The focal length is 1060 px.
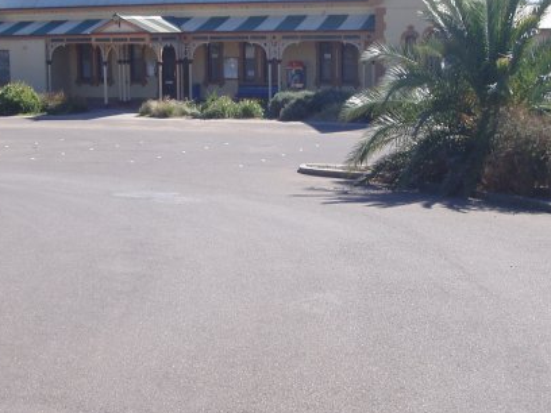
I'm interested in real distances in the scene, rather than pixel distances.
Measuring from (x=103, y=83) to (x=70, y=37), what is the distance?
3074mm

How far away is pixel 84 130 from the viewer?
33387 millimetres

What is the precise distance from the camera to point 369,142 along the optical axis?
750 inches

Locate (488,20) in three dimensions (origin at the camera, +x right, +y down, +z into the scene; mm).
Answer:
(3748, -3270, 18516)

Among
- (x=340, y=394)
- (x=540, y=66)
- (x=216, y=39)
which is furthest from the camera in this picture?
(x=216, y=39)

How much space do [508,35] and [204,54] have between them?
2766 cm

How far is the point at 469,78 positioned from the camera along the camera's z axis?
60.6ft

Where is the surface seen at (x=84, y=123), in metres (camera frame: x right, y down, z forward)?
(-6.56, -2.85, 36.28)

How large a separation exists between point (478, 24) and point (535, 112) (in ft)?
6.04

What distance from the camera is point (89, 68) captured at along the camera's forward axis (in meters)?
47.6

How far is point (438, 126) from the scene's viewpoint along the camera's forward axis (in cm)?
1896

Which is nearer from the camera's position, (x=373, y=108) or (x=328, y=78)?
(x=373, y=108)

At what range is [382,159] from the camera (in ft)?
63.2

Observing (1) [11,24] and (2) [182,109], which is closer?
(2) [182,109]

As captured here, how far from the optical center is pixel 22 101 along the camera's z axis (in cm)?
4028

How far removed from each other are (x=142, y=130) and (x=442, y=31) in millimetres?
15805

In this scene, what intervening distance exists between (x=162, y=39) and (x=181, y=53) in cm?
103

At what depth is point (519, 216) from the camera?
50.0ft

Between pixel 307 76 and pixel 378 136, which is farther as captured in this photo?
pixel 307 76

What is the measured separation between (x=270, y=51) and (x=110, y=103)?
8255 millimetres

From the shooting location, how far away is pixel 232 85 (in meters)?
44.4

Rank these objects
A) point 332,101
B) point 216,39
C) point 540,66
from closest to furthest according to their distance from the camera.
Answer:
point 540,66
point 332,101
point 216,39

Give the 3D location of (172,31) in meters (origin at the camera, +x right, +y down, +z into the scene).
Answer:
(-4.13, -6.99, 42.09)
